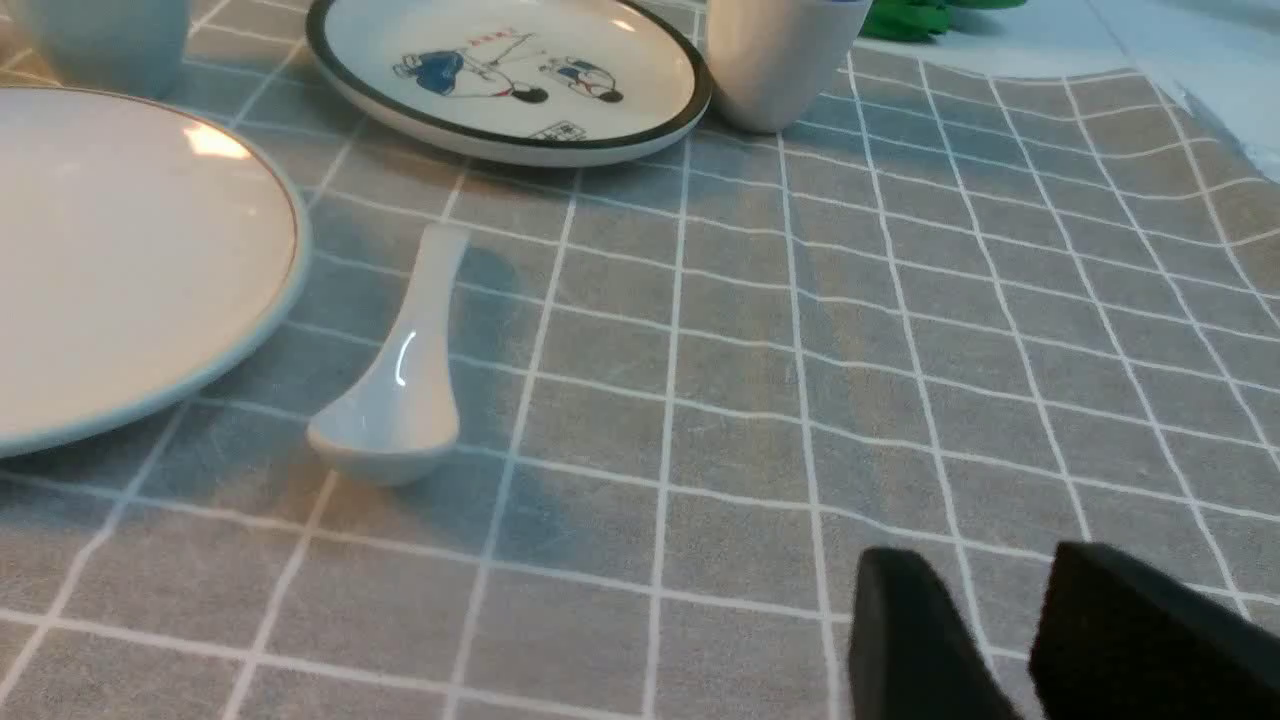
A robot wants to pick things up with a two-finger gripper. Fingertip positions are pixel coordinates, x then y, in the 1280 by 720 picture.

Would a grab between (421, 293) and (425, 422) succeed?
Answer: No

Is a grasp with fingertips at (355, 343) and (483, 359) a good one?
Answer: Yes

